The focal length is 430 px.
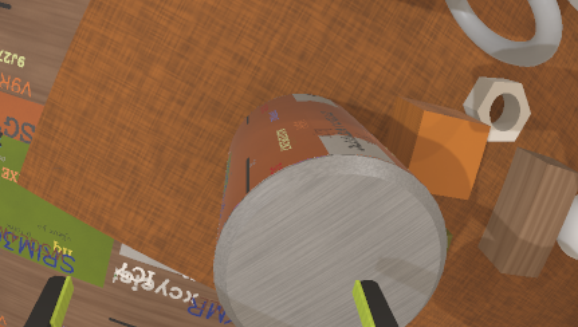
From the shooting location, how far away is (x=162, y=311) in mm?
253

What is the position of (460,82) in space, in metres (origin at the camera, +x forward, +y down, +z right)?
(0.223, -0.044, 0.096)

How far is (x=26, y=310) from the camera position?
24.7 cm

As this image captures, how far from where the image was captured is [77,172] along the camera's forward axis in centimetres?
21.8

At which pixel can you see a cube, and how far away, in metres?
[437,145], 0.192 metres

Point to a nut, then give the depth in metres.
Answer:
(510,113), 0.223 metres

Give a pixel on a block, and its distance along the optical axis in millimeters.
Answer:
(529, 213), 217 millimeters

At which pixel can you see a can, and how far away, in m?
(319, 229), 0.118 m

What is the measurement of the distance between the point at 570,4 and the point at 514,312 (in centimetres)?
21.6

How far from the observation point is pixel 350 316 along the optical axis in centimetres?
13.0

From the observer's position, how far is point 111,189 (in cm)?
22.3

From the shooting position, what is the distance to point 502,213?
0.241 meters

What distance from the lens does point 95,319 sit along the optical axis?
252mm

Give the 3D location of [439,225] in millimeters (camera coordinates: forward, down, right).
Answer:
(123, 18, 46)

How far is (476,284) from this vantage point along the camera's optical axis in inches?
10.56

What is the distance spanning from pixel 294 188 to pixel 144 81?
0.129 metres
